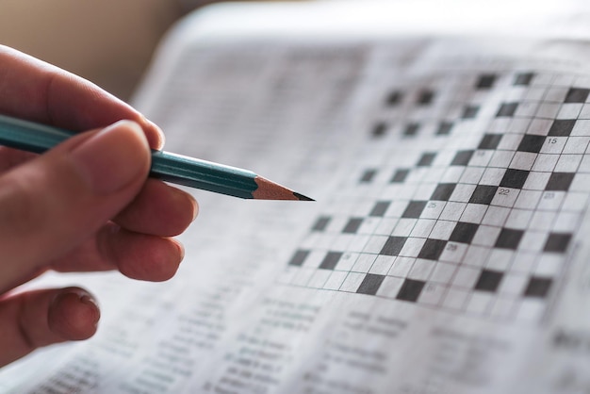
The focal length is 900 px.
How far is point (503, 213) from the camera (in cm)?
25.1
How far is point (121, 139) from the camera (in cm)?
23.5
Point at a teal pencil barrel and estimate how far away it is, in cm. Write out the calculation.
Location: (203, 174)
Edge pixels: (152, 162), (257, 187)
Apparent size = sqrt((257 - 152)^2 + (187 - 162)^2) = 108 px
True size: about 3.1 cm
Depth = focal length * true size / apparent size = 900 * 3.1 / 108 = 25.8 cm
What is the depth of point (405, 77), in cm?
33.7
